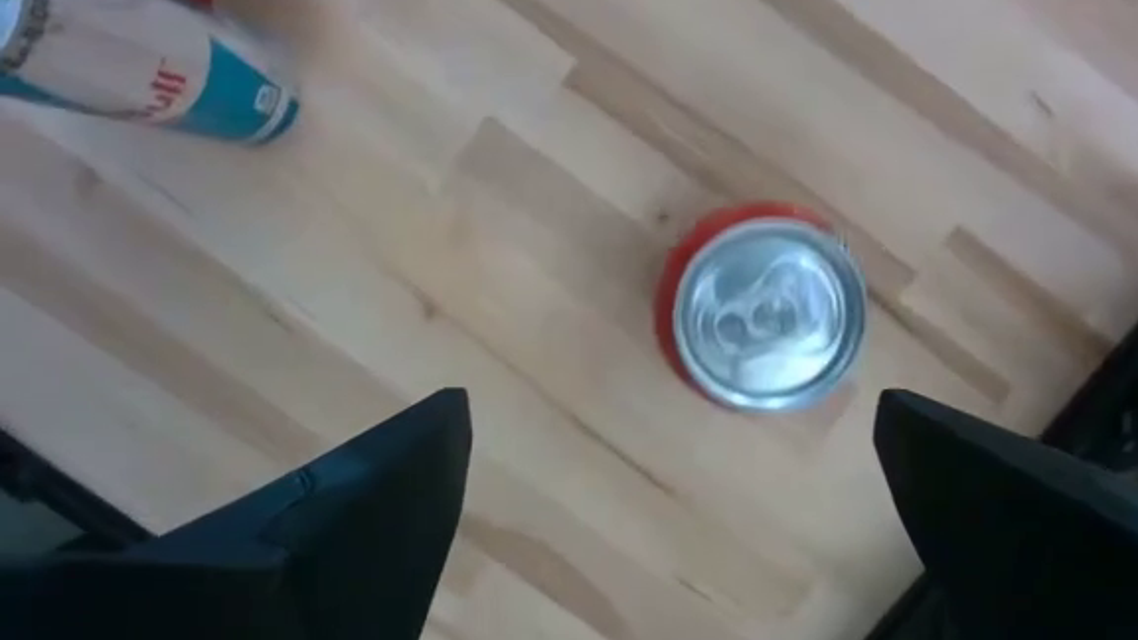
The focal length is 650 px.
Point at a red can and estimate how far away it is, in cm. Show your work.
Position in the image: (761, 285)
Edges: (654, 306), (864, 306)
Apparent size = 864 - 654 = 210 px
Real size ~ 5.9 cm
Depth = focal length * real size / apparent size = 650 * 5.9 / 210 = 18.3 cm
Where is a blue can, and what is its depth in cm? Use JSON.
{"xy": [115, 54], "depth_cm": 19.6}
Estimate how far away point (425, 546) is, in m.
0.09
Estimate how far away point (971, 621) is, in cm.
8.4
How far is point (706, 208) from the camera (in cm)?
29.6
